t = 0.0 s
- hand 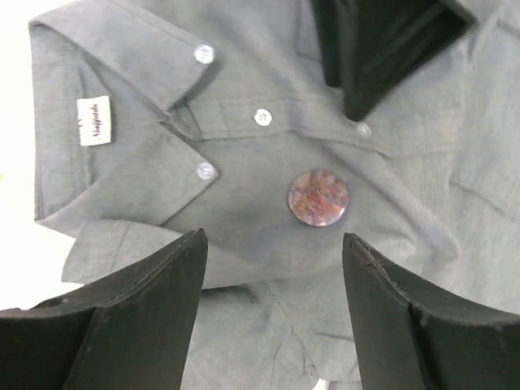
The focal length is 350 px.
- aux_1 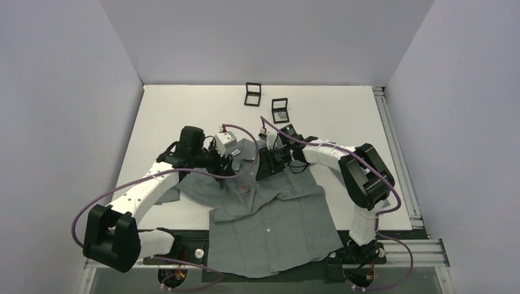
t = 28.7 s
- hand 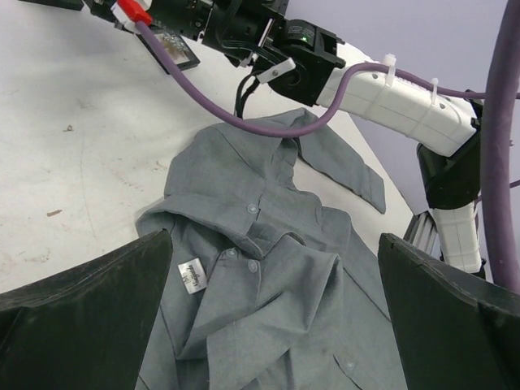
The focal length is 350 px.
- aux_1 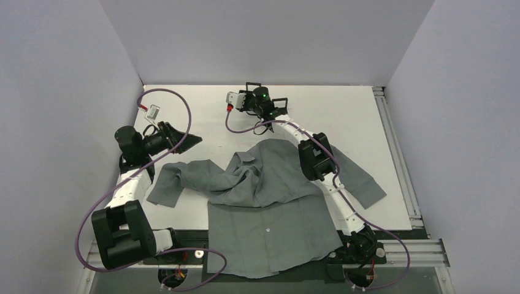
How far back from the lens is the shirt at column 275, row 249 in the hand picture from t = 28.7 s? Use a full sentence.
The z-distance from the camera to the shirt at column 275, row 249 in the hand picture from t = 28.7 s is 13.9 in.
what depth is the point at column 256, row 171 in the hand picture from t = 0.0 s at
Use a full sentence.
From where the picture was taken, the point at column 256, row 171 in the hand picture from t = 0.0 s is about 10.0 in away.
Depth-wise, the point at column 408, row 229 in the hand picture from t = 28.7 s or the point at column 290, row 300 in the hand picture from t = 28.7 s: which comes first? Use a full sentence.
The nearer to the camera, of the point at column 408, row 229 in the hand picture from t = 28.7 s and the point at column 290, row 300 in the hand picture from t = 28.7 s, is the point at column 290, row 300 in the hand picture from t = 28.7 s.
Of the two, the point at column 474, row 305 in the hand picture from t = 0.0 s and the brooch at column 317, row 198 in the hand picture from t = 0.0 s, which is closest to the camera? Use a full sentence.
Of the point at column 474, row 305 in the hand picture from t = 0.0 s and the brooch at column 317, row 198 in the hand picture from t = 0.0 s, the shallower in depth is the point at column 474, row 305 in the hand picture from t = 0.0 s.
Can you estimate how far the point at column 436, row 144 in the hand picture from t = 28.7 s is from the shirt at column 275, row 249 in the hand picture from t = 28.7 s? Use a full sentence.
The straight-line distance between the shirt at column 275, row 249 in the hand picture from t = 28.7 s and the point at column 436, row 144 in the hand picture from t = 28.7 s is 9.0 in.
